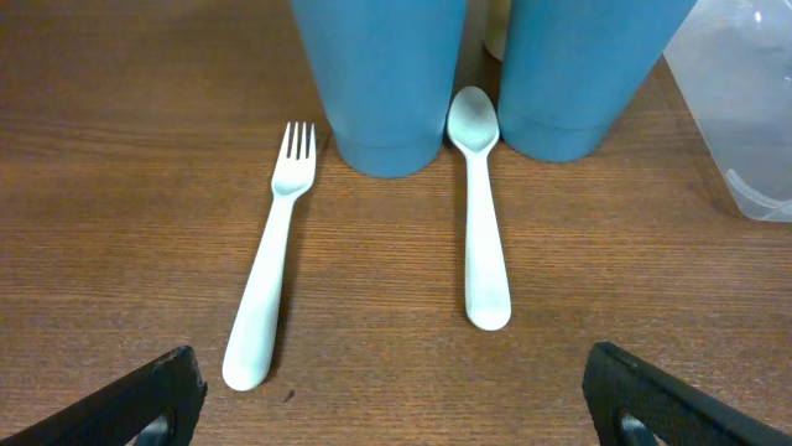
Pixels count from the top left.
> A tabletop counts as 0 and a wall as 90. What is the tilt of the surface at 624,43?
Around 86 degrees.
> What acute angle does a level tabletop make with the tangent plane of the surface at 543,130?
Around 88 degrees.
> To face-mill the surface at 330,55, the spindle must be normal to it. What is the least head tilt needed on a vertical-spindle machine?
Around 87 degrees.
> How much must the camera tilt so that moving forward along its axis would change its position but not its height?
Around 58 degrees.
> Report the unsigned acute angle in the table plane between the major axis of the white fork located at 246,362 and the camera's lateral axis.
Around 86 degrees.
